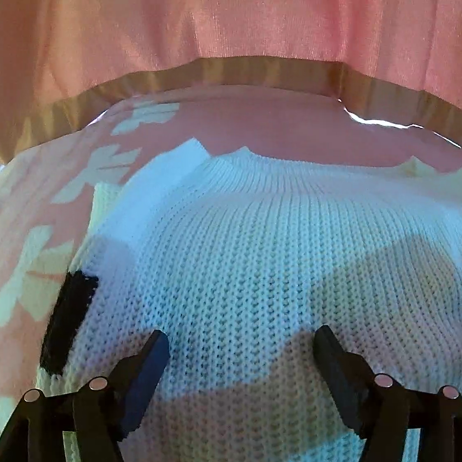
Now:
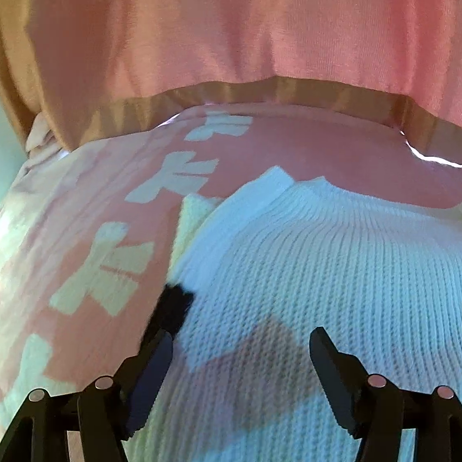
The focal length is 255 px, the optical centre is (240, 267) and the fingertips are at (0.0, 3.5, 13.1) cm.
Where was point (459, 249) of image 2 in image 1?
[408, 205]
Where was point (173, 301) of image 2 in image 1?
[73, 289]
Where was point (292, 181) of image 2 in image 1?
[209, 154]
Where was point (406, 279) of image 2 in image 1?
[340, 244]
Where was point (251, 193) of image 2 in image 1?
[160, 169]
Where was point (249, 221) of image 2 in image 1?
[158, 200]
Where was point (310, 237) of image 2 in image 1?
[222, 209]
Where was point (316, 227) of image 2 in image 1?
[231, 198]
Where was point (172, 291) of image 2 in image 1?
[73, 277]
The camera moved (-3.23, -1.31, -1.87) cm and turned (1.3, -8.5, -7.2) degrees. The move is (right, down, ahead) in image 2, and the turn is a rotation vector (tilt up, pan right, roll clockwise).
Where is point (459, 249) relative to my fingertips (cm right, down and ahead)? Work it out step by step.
Same point in image 1: (408, 205)
Lens distortion: too large to triangulate
Depth by eye: about 16.6 cm
Right of the camera: about 19.7 cm
Down from the camera: about -1.6 cm
Offset = (right, down, depth) - fingertips = (19.7, -1.6, 16.6) - (0.0, 3.5, 13.1) = (19.7, -5.1, 3.5) cm
Would closing now pinch that exact spot? no
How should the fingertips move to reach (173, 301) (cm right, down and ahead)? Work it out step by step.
Same point in image 1: (73, 289)
Lens distortion: too large to triangulate
Depth by eye: about 14.1 cm
Right of the camera: about -3.8 cm
Down from the camera: about 2.0 cm
Offset = (right, down, depth) - fingertips = (-3.8, 2.0, 14.1) - (0.0, 3.5, 13.1) = (-3.8, -1.5, 1.0) cm
Would closing now pinch that exact spot? maybe
